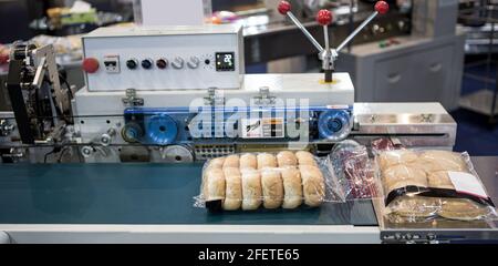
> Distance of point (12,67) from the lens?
~2.05 meters
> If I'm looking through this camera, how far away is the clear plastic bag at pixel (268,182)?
~1.83 meters
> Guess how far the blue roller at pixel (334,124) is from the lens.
~2.07 meters
